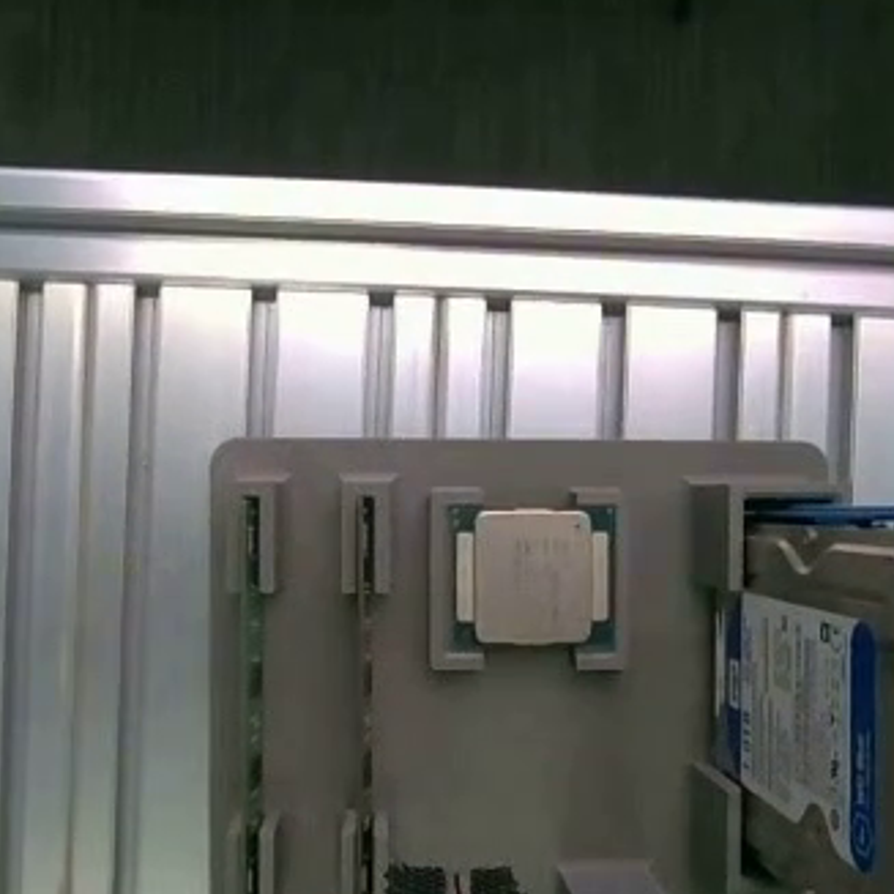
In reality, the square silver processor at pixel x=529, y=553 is 4.0 cm wide.
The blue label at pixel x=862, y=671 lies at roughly 25.1 cm from the camera.
